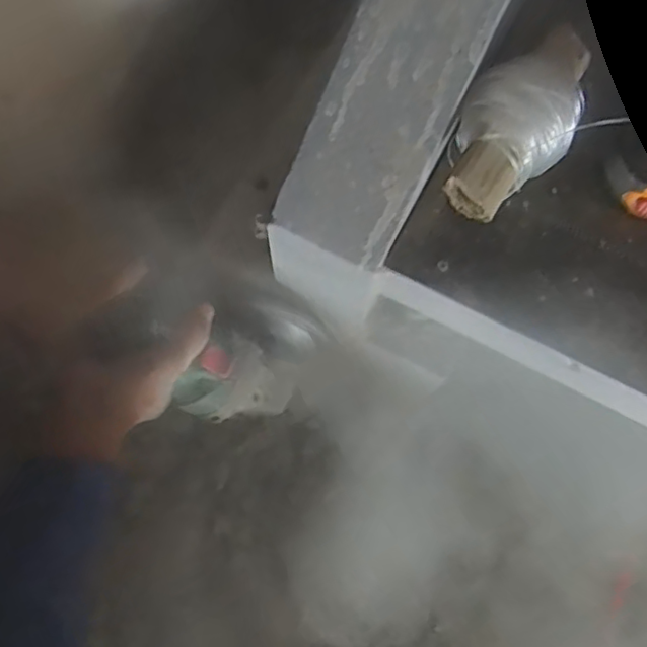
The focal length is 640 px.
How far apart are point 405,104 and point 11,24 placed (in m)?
0.28

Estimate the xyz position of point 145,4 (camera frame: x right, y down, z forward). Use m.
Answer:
(-0.162, -0.290, 0.582)

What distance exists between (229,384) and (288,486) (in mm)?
164

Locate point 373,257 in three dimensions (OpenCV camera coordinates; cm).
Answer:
(3.4, -4.5, 43.3)

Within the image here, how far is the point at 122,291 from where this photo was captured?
1.521ft

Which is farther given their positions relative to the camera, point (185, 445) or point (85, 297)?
point (185, 445)

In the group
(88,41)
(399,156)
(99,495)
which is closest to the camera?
(399,156)

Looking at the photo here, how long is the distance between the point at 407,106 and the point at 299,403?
31.9 cm

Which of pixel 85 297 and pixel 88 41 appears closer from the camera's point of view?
pixel 85 297

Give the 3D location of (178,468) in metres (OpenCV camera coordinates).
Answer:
(-0.139, 0.139, 0.617)

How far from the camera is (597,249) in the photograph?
448 millimetres

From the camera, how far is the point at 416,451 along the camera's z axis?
2.050 ft

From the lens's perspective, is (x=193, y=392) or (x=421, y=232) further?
(x=193, y=392)

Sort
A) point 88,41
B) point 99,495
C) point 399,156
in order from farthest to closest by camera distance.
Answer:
point 99,495, point 88,41, point 399,156

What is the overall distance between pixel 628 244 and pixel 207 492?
1.391 ft

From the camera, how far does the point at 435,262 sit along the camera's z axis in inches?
17.34

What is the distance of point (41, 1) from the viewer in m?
0.45

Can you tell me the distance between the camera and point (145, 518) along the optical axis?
1.993 feet

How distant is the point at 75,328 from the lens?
44.5 centimetres

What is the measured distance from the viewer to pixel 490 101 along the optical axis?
0.41 m

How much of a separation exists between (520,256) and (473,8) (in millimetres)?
161

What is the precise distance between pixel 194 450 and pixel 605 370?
37.9 centimetres

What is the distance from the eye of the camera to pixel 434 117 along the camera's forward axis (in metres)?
0.41
